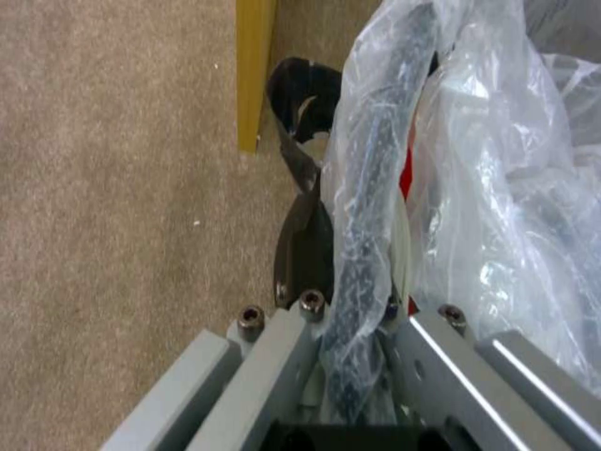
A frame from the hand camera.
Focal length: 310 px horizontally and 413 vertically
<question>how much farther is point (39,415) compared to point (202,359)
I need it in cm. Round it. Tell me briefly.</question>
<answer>Around 23 cm, I think.</answer>
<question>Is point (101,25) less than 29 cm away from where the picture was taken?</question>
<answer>no</answer>
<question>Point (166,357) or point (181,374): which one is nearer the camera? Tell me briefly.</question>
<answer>Going with point (181,374).</answer>
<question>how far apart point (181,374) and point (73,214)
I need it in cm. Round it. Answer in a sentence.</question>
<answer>It comes to 38 cm.</answer>
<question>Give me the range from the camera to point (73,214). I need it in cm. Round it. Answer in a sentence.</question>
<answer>Point (73,214) sits about 37 cm away.</answer>
